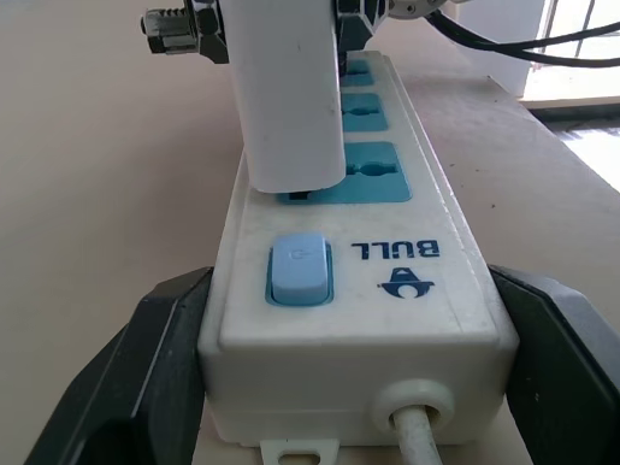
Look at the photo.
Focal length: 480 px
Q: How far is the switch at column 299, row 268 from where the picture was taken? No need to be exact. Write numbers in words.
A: Nine centimetres
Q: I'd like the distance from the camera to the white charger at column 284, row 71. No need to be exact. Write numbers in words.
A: Nine centimetres
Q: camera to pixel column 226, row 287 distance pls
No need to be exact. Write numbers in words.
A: Nine centimetres
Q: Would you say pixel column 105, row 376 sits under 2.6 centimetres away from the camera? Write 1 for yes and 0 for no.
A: 0
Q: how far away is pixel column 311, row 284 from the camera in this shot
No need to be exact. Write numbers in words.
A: Nine centimetres
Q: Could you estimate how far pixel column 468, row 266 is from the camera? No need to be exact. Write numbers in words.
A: Ten centimetres
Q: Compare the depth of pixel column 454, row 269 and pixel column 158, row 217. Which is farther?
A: Pixel column 158, row 217
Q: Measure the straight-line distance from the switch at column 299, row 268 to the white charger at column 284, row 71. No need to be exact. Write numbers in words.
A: Four centimetres
